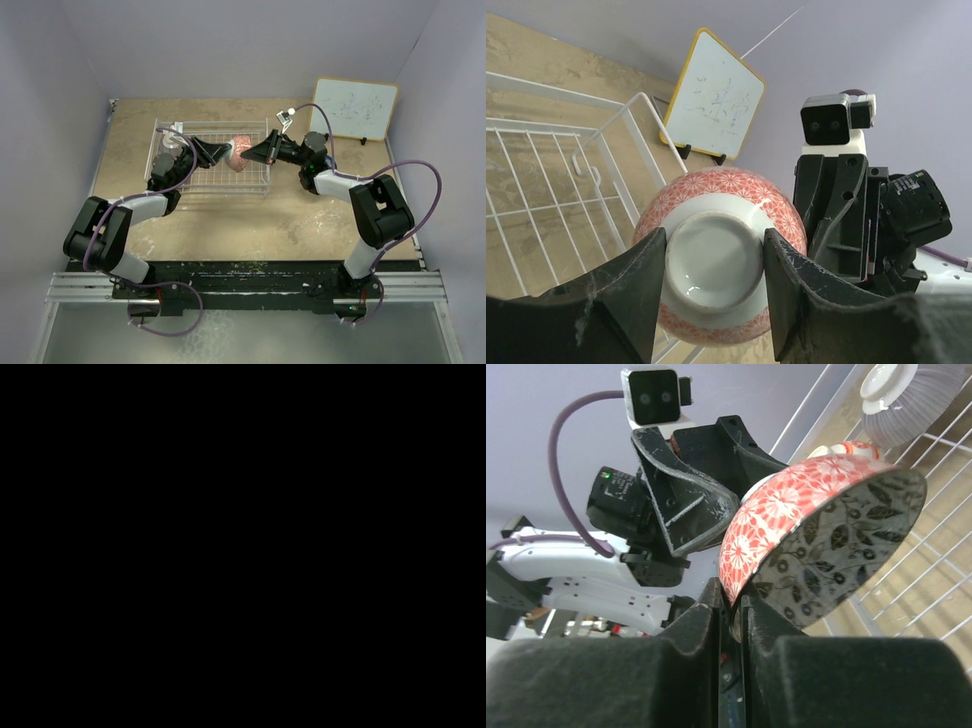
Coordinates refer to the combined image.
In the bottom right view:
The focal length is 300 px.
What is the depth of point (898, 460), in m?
0.395
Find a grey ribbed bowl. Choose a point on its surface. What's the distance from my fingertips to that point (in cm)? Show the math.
Where the fingertips would meet: at (731, 581), depth ≈ 15.0 cm
Grey ribbed bowl: at (908, 398), depth ≈ 30.5 cm
Ahead = object depth - fingertip depth = 30.5 - 15.0 = 15.5 cm
Right of the fingertips ≈ 18.2 cm
Down from the fingertips ≈ -17.3 cm
Distance = sqrt(ahead^2 + right^2 + down^2) = sqrt(15.5^2 + 18.2^2 + (-17.3)^2) = 29.5 cm
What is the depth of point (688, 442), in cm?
24.6
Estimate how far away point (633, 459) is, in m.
0.658
